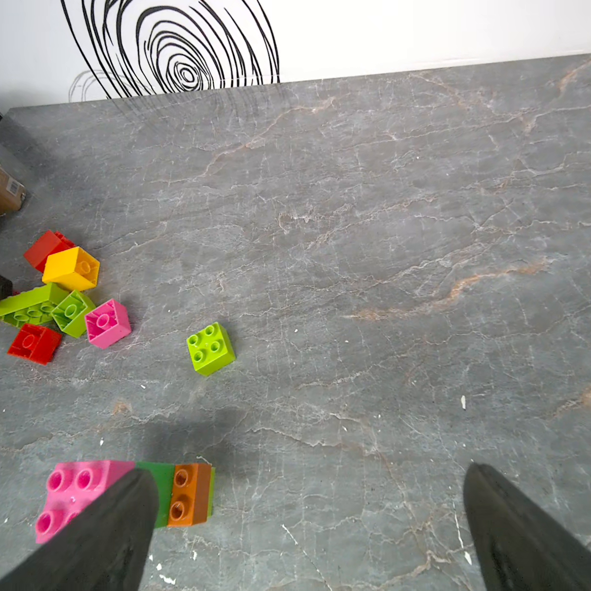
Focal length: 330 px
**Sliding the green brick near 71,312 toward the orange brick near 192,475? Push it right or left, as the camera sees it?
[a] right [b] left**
[a]

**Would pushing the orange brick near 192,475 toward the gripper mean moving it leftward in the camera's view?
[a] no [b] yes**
[a]

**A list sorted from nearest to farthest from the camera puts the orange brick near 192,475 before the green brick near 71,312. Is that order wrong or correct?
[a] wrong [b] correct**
[b]

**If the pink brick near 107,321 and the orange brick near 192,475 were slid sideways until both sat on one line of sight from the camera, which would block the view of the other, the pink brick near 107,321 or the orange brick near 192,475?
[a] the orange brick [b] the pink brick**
[a]

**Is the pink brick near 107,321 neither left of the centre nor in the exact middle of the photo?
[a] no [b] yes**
[a]

